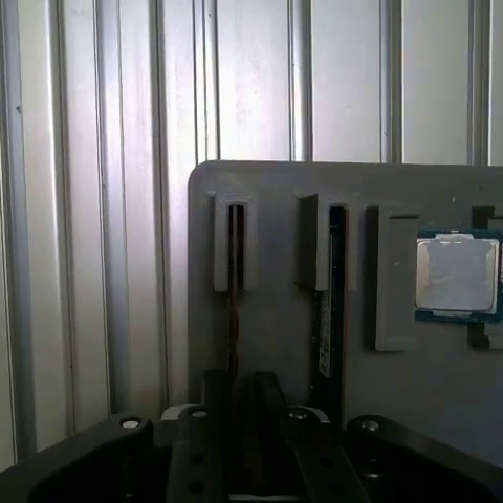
The real width of the square silver processor is roughly 3.1 cm.
The distance from the camera to the square silver processor is 16.1 cm.
